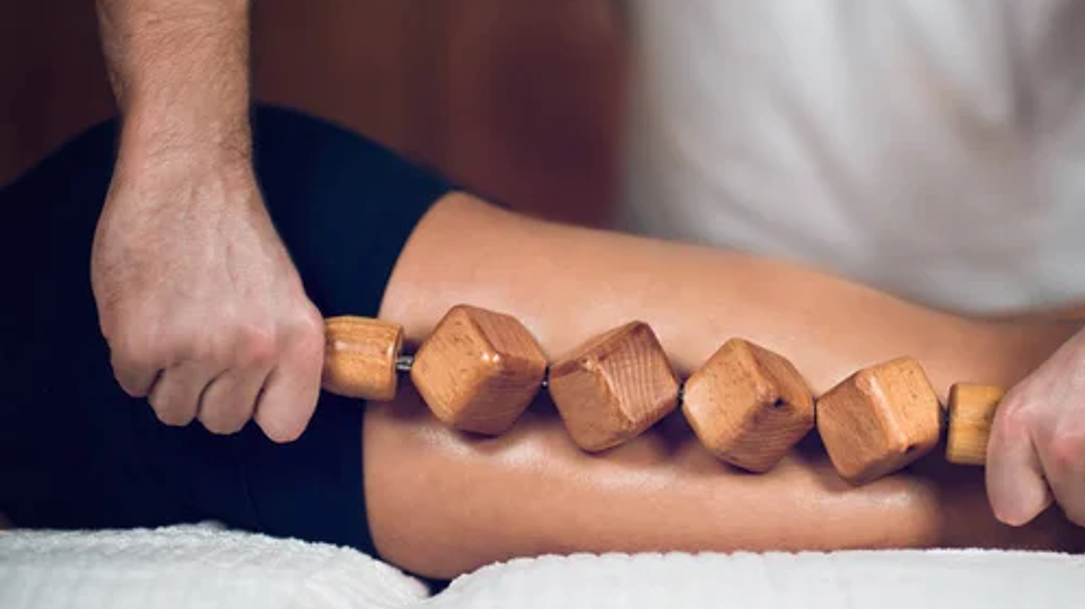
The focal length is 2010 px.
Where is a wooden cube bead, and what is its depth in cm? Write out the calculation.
Location: (479, 369)
Opposite edges: (411, 369), (544, 369)
Apparent size = 544 - 411 = 133 px
Real size: about 4.6 cm
Distance = focal length * real size / apparent size = 2010 * 4.6 / 133 = 69.5 cm
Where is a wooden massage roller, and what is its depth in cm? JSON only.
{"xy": [645, 391], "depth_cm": 69.1}
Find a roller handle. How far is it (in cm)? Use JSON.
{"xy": [981, 418], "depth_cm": 68.7}
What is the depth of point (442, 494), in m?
0.703
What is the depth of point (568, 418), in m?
0.697
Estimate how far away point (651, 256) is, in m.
0.741
